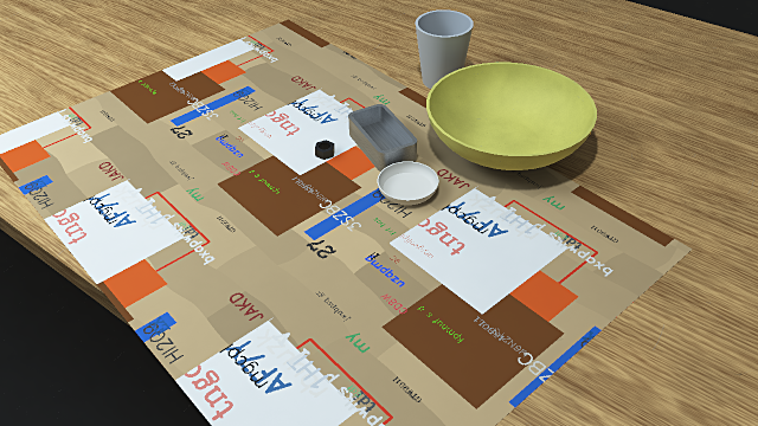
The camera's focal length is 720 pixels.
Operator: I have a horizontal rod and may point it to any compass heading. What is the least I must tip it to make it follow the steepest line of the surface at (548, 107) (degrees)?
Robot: approx. 41 deg
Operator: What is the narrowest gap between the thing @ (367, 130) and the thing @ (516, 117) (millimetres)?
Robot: approx. 20 mm
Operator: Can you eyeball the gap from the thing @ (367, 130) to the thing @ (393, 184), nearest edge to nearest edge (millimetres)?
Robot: approx. 5 mm
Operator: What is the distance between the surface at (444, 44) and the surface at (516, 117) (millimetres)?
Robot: approx. 114 mm
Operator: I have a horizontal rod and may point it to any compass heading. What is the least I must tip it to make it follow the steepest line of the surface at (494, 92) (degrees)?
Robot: approx. 44 deg
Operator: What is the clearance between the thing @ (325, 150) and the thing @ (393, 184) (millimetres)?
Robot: approx. 64 mm
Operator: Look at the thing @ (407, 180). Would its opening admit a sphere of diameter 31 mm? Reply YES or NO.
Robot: YES
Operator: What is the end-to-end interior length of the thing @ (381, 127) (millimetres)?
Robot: approx. 75 mm
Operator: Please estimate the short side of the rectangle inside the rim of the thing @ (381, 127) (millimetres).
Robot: approx. 37 mm
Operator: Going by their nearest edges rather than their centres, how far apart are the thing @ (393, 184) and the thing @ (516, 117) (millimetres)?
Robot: approx. 27 mm
